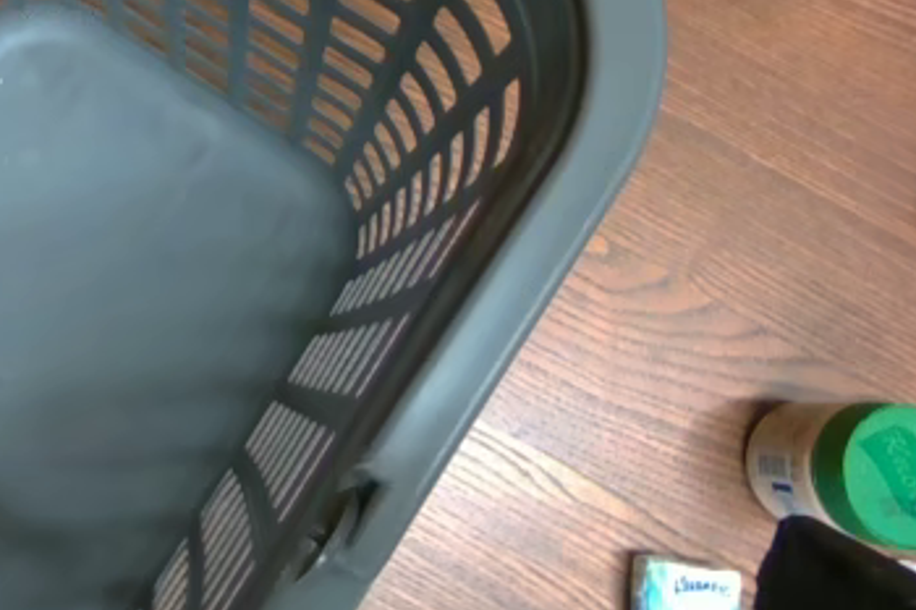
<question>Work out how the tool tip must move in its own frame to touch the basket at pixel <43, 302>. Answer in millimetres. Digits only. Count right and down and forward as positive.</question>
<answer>[-154, 136, 292]</answer>
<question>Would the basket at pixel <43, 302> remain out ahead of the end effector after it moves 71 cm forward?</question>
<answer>no</answer>
